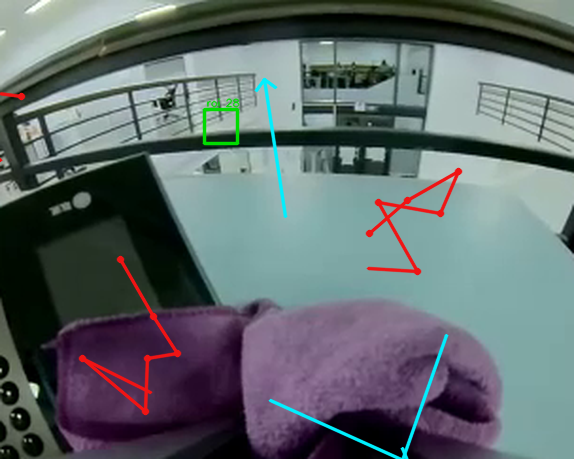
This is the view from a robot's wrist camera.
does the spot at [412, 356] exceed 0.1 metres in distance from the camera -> no
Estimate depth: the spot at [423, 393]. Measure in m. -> 0.068 metres
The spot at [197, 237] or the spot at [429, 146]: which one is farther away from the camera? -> the spot at [429, 146]
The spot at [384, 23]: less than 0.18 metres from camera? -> no
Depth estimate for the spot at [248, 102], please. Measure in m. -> 6.457 metres
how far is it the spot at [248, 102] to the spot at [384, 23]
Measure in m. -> 6.690 metres
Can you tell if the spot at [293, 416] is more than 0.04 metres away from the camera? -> yes
